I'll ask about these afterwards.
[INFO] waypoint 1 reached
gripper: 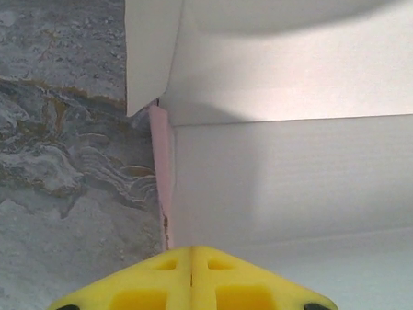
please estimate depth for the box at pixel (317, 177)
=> 20.9 cm.
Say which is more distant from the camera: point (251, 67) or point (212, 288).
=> Point (251, 67).
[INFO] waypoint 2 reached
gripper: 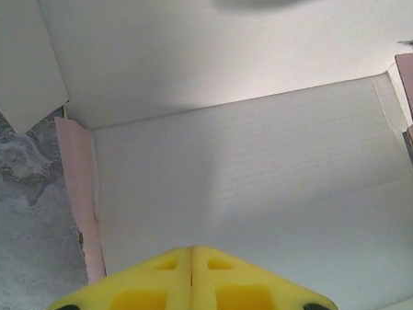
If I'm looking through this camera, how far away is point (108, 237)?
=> 18.0 cm.
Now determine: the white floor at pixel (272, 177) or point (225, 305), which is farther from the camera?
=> The white floor at pixel (272, 177).
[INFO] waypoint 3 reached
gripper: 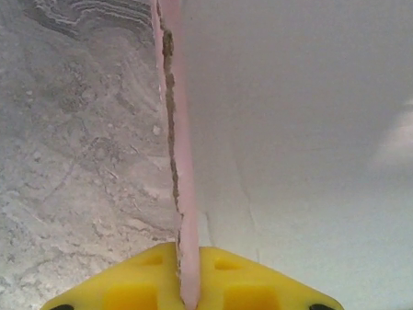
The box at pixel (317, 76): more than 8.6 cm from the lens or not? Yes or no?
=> Yes.
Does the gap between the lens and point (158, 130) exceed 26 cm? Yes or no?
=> No.
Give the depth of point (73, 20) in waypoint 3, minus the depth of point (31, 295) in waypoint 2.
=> -5.6 cm.
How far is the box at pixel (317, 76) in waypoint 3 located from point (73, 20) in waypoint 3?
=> 8.6 cm.
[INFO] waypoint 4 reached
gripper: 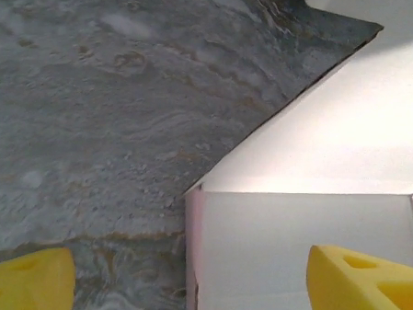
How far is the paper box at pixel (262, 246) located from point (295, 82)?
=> 12.3 cm.
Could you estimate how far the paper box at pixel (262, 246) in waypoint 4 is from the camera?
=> 25.0 cm.
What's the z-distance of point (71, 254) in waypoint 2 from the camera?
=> 17.5 cm.
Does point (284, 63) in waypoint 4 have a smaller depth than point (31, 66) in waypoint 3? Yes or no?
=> No.
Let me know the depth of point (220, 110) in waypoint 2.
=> 20.6 cm.
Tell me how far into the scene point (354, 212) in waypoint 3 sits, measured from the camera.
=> 13.1 cm.
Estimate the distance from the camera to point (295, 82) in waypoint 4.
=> 27.5 cm.
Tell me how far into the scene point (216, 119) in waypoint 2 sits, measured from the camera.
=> 20.4 cm.
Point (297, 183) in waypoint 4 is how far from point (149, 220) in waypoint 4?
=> 10.1 cm.
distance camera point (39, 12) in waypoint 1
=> 19.6 cm.
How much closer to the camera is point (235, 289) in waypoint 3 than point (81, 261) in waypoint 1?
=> 10.0 cm.
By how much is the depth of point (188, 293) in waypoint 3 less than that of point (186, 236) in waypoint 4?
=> 16.4 cm.
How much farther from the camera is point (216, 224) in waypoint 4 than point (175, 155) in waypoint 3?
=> 12.1 cm.
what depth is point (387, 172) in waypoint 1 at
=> 21.9 cm.
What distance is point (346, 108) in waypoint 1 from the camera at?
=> 20.8 cm.
